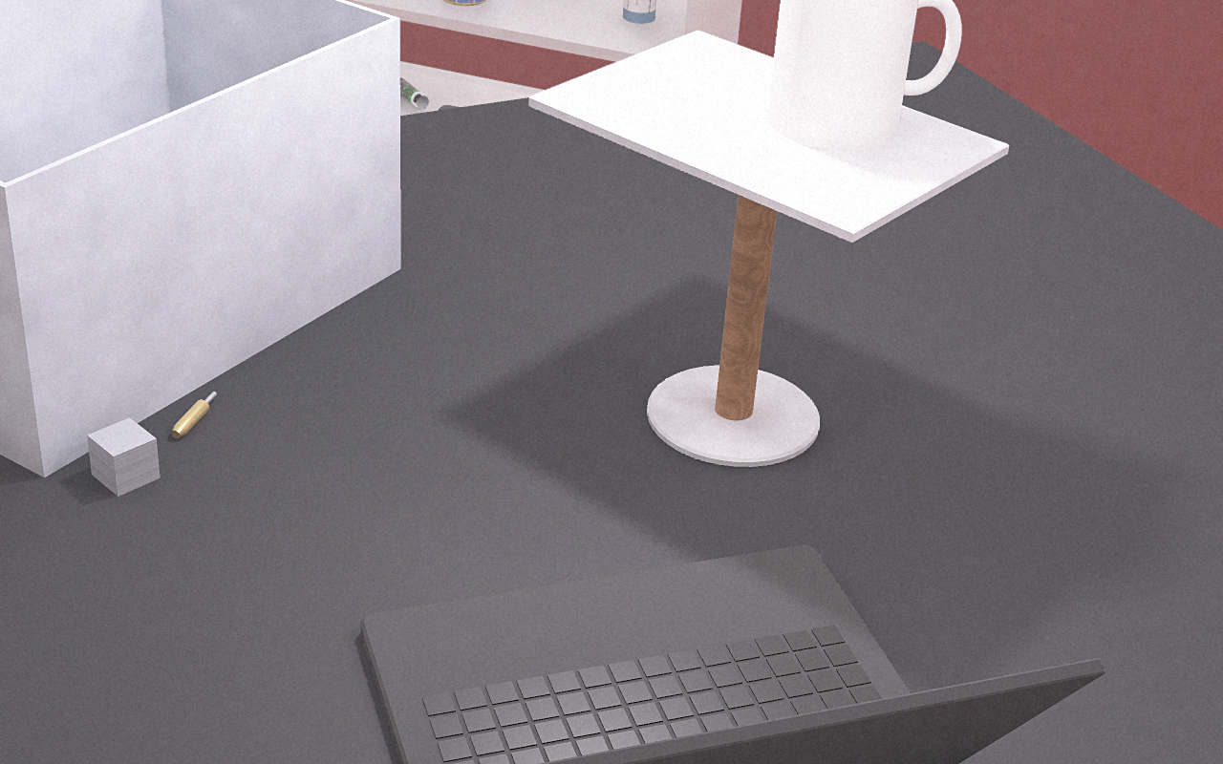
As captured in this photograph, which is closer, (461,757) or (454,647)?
(461,757)

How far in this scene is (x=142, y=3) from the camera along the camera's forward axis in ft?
4.905

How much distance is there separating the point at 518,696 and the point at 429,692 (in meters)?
0.052

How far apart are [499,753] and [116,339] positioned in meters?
0.430

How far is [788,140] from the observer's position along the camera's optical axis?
1176mm

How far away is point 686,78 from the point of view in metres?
1.253

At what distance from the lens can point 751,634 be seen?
1.108 meters

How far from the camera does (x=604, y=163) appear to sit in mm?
1685

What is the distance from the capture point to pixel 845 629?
3.664 ft

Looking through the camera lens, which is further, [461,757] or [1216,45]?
[1216,45]

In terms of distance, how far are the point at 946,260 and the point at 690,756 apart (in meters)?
0.842

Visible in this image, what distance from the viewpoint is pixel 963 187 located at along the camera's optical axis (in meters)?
1.688

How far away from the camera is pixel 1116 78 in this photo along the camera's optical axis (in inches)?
163.81

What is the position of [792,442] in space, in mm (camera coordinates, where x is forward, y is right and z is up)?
(1296, 131, -44)

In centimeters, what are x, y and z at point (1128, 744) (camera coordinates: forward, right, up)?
(106.2, 30.7, -21.5)

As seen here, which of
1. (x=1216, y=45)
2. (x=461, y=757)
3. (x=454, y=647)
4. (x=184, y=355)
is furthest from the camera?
(x=1216, y=45)

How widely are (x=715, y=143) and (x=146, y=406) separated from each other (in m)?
0.452
